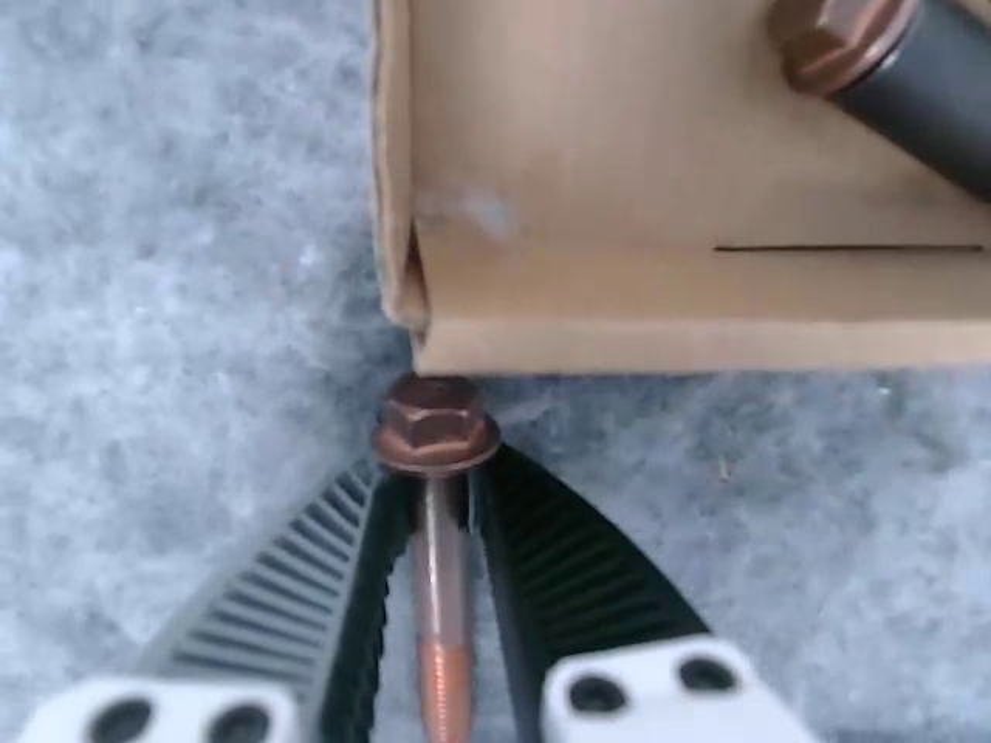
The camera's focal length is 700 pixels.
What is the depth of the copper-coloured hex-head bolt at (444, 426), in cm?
11.1
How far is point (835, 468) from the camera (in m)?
0.131
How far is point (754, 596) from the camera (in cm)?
13.8
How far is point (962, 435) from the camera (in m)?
0.129
